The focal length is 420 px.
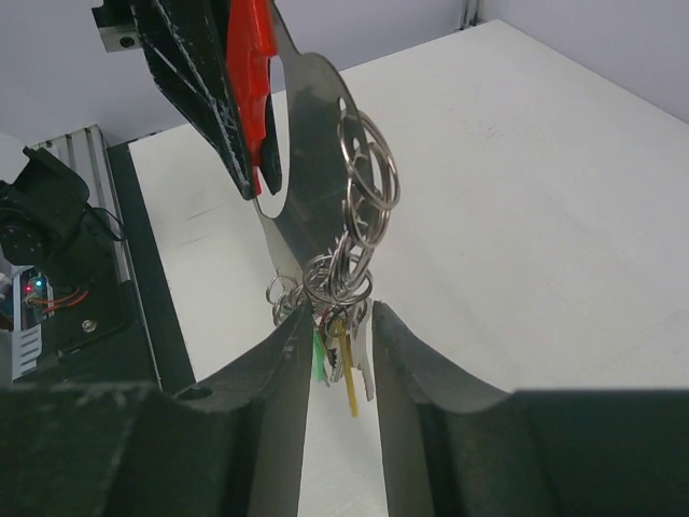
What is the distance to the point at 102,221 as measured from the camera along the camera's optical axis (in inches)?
19.75

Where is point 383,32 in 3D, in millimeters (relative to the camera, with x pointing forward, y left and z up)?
(779, -71, 431)

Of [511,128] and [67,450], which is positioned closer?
[67,450]

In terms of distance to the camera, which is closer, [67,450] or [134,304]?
[67,450]

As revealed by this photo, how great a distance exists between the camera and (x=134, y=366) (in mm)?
406

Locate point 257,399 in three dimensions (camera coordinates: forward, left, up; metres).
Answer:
(0.070, 0.015, -0.022)

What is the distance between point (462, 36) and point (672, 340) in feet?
2.035

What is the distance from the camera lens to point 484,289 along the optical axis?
432 mm

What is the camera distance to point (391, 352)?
97 millimetres

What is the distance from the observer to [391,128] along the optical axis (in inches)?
23.91

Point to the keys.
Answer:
(347, 361)

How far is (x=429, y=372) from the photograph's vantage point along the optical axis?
0.086 m

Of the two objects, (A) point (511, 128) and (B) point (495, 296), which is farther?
(A) point (511, 128)

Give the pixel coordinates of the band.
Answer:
[313,141]

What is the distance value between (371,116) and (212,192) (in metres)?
0.260

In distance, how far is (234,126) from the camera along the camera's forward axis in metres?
0.165

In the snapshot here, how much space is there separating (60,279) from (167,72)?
354mm

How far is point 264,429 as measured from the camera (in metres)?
0.062

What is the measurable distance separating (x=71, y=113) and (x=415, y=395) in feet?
2.485
